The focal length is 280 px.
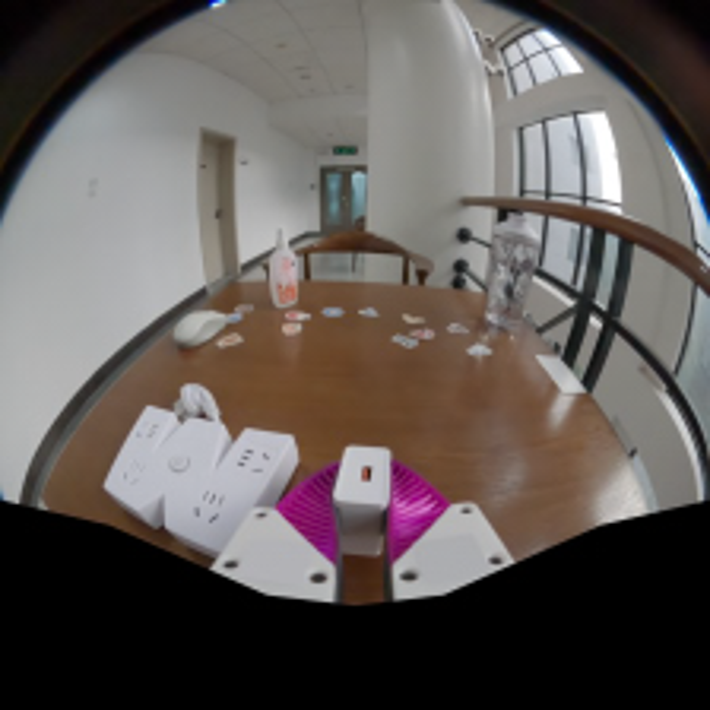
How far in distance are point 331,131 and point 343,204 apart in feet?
7.474

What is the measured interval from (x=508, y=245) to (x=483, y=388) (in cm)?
24.0

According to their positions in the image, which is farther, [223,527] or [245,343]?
[245,343]

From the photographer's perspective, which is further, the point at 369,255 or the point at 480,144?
the point at 369,255

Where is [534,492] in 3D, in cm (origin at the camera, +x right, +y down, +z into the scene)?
(15.3, 11.9, 17.7)

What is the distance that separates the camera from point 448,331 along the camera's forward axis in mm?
439

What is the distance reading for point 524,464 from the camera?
0.673 ft

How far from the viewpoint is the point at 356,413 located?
0.271 m

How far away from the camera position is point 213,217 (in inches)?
113.23

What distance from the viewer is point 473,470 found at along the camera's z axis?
0.679ft

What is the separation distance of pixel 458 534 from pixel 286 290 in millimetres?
473

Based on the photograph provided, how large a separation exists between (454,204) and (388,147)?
511 mm

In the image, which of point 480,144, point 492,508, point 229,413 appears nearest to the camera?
point 492,508

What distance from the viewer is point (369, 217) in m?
1.566

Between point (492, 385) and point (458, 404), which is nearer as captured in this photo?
point (458, 404)

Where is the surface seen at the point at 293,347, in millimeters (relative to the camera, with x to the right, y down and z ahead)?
(-88, -10, 385)

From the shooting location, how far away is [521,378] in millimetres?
322

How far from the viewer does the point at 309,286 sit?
0.620 m

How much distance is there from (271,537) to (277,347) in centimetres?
32.6

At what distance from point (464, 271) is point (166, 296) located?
8.118ft

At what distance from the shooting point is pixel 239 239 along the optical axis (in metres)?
3.302

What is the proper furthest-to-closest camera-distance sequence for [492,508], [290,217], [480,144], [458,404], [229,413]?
1. [290,217]
2. [480,144]
3. [458,404]
4. [229,413]
5. [492,508]

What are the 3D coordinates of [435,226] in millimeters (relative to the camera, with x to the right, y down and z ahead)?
(433, -687, 1343)
